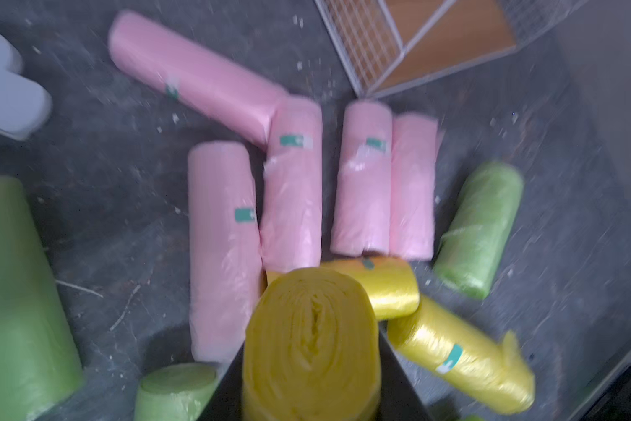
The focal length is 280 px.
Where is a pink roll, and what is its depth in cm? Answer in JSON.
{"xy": [154, 54], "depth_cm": 21.4}
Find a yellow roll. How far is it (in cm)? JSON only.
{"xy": [434, 337], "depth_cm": 23.8}
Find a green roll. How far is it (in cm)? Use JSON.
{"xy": [473, 243], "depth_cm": 27.4}
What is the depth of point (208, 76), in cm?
22.6
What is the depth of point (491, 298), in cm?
32.0
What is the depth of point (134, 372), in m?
0.204
